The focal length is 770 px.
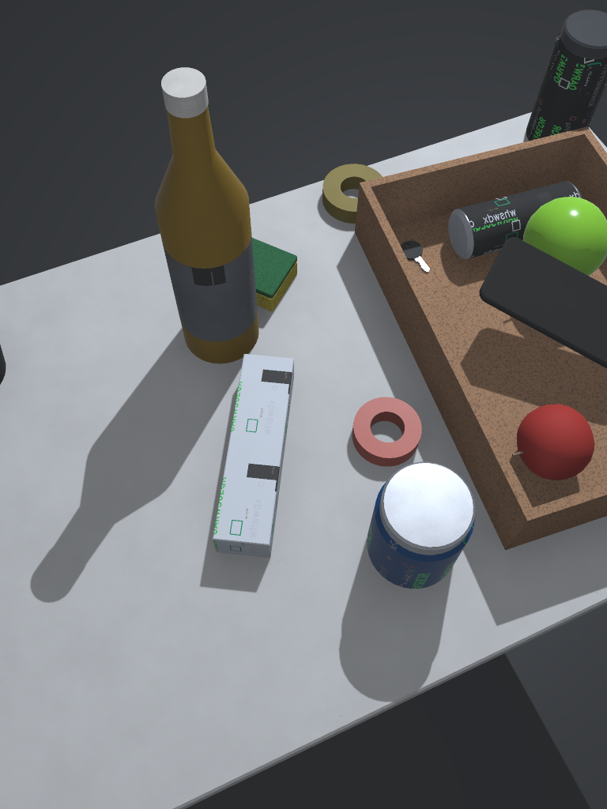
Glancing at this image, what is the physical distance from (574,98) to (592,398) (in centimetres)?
33.4

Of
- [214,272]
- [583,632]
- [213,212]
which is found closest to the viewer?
[213,212]

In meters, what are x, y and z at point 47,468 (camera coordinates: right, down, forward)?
(-0.236, 0.059, 0.711)

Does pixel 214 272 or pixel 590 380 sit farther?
pixel 590 380

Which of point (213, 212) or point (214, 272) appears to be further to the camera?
point (214, 272)

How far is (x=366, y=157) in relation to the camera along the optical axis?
1879 millimetres

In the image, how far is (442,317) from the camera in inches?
31.15

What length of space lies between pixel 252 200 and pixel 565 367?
119.8 centimetres

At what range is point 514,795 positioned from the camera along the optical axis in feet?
4.002

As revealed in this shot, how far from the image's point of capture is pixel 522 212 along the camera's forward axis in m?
0.793

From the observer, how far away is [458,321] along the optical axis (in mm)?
789

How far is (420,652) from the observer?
2.085 feet

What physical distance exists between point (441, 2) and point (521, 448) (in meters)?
1.897

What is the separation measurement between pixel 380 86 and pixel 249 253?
1.532 metres

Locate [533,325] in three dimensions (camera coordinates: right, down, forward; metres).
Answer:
(0.213, -0.074, 0.716)

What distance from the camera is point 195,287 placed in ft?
2.161

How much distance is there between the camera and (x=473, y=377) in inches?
29.83
